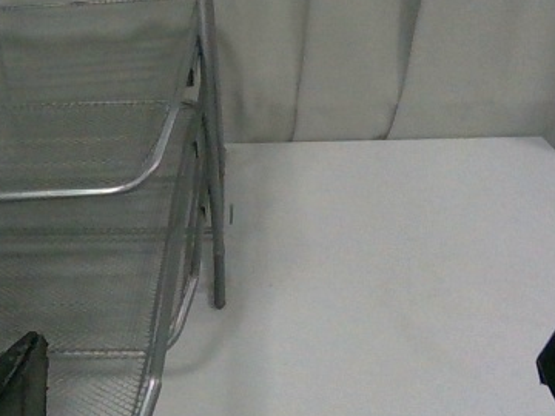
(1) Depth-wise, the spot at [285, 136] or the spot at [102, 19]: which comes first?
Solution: The spot at [102, 19] is closer.
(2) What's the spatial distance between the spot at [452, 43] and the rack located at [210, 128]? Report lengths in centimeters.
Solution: Just about 33.9 cm.
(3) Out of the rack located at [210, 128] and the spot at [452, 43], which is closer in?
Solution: The closer one is the rack located at [210, 128].
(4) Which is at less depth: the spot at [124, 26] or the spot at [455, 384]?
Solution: The spot at [455, 384] is closest.
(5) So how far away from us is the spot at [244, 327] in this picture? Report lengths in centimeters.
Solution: It's about 47.4 cm away.
